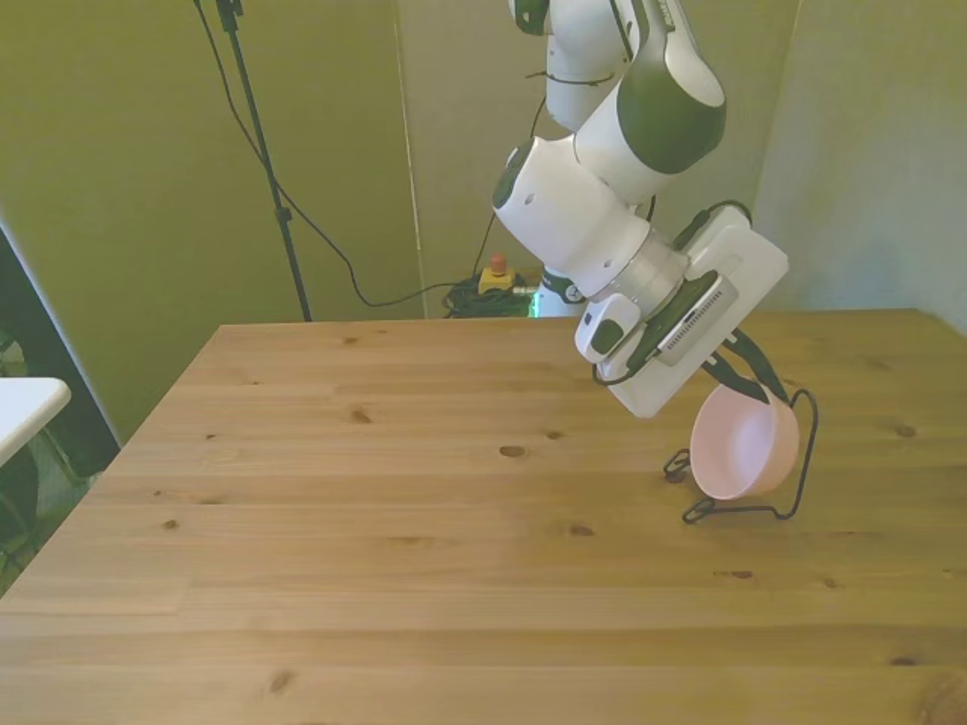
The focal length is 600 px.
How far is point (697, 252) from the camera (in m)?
0.533
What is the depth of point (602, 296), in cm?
53.0
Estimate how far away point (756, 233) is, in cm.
52.5
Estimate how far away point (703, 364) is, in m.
0.564
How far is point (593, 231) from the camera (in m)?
0.503
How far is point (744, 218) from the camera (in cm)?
53.6
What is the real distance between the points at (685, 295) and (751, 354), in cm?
9.4
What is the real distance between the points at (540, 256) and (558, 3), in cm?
32.3
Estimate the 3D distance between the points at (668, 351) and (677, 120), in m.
0.199
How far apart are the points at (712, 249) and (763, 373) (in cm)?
13.1
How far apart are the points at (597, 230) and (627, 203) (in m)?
0.075
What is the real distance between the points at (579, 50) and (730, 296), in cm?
33.4
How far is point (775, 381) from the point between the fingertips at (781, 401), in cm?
2.9
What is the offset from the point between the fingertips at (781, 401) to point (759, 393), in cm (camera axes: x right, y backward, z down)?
-2.8, 1.3, -0.8
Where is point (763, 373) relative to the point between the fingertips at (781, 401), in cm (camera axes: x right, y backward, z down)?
-2.6, 1.8, -2.7
